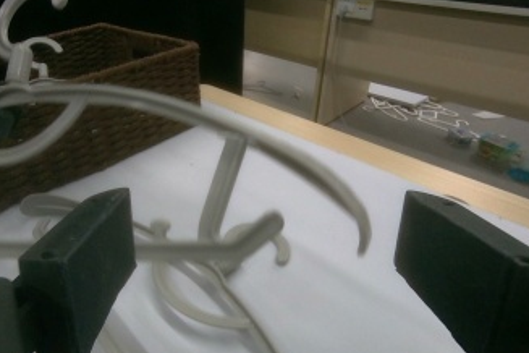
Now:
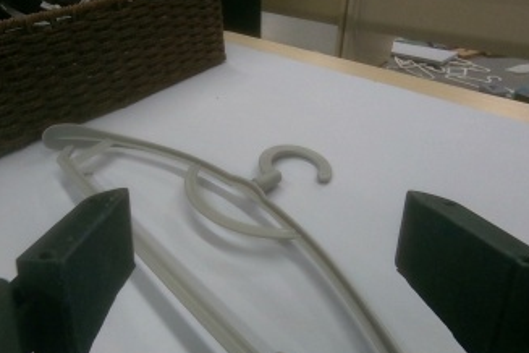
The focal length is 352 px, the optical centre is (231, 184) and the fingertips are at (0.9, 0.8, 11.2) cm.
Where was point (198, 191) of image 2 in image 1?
[164, 276]
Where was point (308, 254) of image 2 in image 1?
[259, 344]
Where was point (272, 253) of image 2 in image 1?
[229, 341]
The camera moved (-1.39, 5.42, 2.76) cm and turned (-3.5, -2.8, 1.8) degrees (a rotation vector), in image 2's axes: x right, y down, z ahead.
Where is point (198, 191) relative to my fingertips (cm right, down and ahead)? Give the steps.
Match in image 1: (164, 276)
Lens distortion: small
With the camera's turn undone = (164, 276) rotated by (3.5, 2.8, -1.8) degrees = (185, 254)
Disparity in y = 254 - 191 = 63 px
Pixels from centre = 254 - 184 = 70 px
Depth = (focal length * move down - pixels from centre * move ahead) / disparity = (352 * 5.42 - 70 * 2.76) / 63 = (1907.84 - 193.2) / 63 = 1714.64 / 63 = 27.2 cm
Right of the camera = (x - centre x) * depth / focal length = (198 - 231) * 27.2 / 352 = -2.6 cm
Down from the camera = (y - centre y) * depth / focal length = (191 - 184) * 27.2 / 352 = 0.5 cm
From the fingertips = (right, down, depth) - fingertips = (-2.6, 0.5, 27.2) - (0.9, 0.8, 11.2) = (-3.5, -0.3, 16.0) cm
Is that point where the fingertips would close? no
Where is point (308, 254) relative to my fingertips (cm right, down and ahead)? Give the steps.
Match in image 1: (259, 344)
Lens distortion: small
With the camera's turn undone = (259, 344) rotated by (3.5, 2.8, -1.8) degrees = (280, 318)
Disparity in y = 318 - 254 = 64 px
Pixels from centre = 318 - 184 = 134 px
Depth = (focal length * move down - pixels from centre * move ahead) / disparity = (352 * 5.42 - 134 * 2.76) / 64 = (1907.84 - 369.84) / 64 = 1538 / 64 = 24.0 cm
Right of the camera = (x - centre x) * depth / focal length = (308 - 231) * 24.0 / 352 = 5.2 cm
Down from the camera = (y - centre y) * depth / focal length = (254 - 184) * 24.0 / 352 = 4.8 cm
From the fingertips = (right, down, depth) - fingertips = (5.2, 4.8, 24.0) - (0.9, 0.8, 11.2) = (4.3, 4.0, 12.8) cm
Is that point where the fingertips would close? no
